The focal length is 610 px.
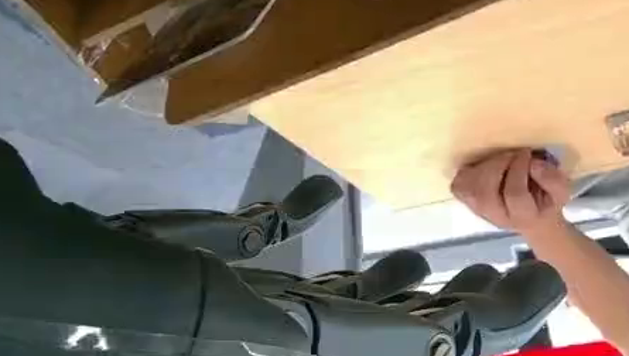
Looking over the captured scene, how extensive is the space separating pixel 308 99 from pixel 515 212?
0.235 metres

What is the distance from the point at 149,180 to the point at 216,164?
32.1 centimetres

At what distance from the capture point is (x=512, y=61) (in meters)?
0.423

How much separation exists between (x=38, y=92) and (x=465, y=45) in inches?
70.33

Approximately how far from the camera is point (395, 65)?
1.411ft

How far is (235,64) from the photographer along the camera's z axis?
205 millimetres

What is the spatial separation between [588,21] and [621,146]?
0.705 ft

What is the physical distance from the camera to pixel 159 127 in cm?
214.2

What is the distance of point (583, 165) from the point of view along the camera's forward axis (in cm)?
60.5

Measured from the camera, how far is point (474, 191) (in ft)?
1.874

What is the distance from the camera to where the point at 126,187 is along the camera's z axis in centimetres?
262.1

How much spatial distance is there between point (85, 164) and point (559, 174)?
2153 mm

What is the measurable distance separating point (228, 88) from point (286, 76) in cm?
2.5

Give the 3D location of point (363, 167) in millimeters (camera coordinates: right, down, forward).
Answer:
(50, -11, 602)

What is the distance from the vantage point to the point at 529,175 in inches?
21.98

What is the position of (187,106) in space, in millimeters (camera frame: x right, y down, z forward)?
(-43, -25, 215)

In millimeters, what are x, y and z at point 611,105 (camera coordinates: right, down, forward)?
(250, -61, 484)

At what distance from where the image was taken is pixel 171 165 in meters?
2.441
